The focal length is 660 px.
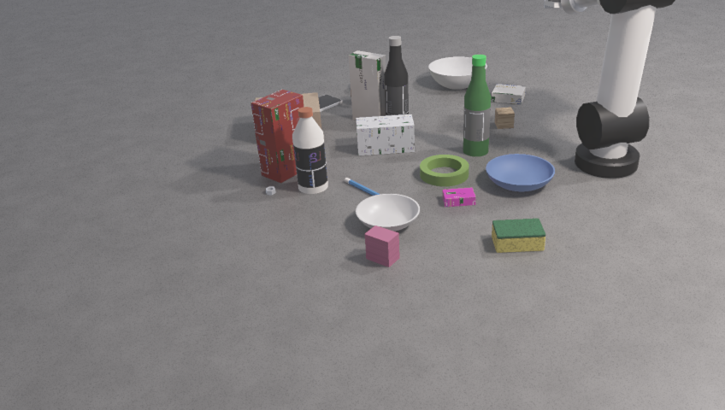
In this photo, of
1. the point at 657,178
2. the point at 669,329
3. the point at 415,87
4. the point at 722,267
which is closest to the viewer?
the point at 669,329

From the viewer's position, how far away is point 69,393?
96.9 cm

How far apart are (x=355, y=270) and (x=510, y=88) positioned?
2.928ft

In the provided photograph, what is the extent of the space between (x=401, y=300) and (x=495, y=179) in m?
0.405

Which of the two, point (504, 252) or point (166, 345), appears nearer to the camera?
point (166, 345)

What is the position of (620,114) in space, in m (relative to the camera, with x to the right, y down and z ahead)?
(0.535, -0.187, 1.379)

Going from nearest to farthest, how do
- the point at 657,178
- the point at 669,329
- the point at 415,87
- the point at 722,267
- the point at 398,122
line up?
the point at 669,329, the point at 722,267, the point at 657,178, the point at 398,122, the point at 415,87

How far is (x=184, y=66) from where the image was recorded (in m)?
2.255

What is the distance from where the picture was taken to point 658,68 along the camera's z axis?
1.988 metres

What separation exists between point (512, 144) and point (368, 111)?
1.257 feet

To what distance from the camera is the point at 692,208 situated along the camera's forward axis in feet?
4.291

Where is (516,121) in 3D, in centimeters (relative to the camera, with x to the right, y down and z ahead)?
(39.8, -21.5, 171.2)

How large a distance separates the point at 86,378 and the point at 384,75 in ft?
3.295

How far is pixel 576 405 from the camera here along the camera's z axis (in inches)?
35.39

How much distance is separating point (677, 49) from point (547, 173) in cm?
103.2

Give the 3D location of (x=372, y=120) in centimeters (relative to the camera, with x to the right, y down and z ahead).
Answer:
(2.4, -20.4, 159.3)

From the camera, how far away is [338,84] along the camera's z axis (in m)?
2.023

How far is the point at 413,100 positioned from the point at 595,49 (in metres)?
0.714

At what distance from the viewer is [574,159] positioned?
1493 millimetres

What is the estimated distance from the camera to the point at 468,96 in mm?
1494

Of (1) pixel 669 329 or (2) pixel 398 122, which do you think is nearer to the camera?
(1) pixel 669 329

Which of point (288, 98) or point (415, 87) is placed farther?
point (415, 87)

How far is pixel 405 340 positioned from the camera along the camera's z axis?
3.371 feet
